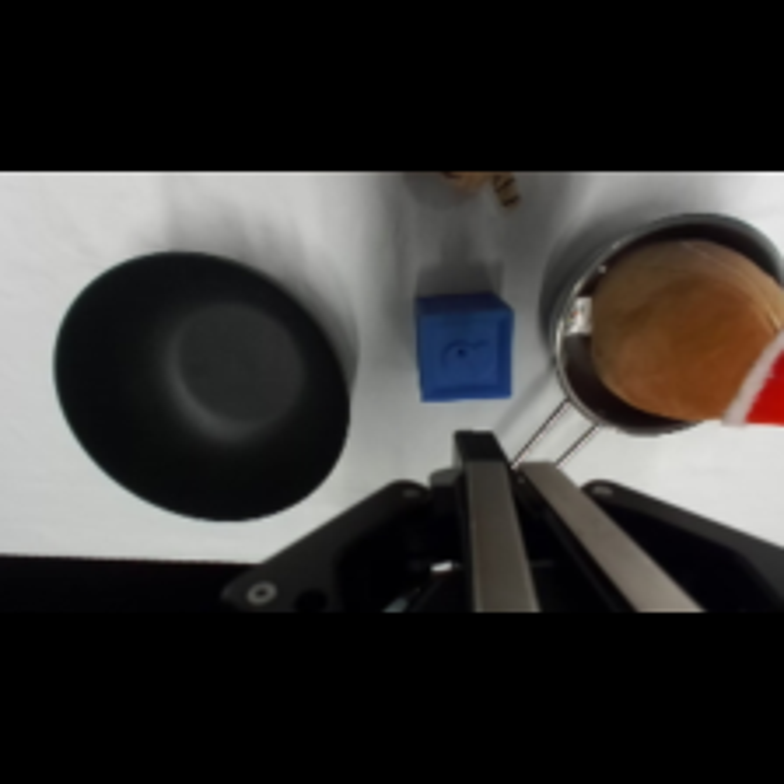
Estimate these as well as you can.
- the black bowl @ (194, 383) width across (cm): 17.4
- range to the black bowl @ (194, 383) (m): 0.316
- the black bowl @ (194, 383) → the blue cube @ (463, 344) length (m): 0.202
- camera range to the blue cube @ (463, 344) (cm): 25.5
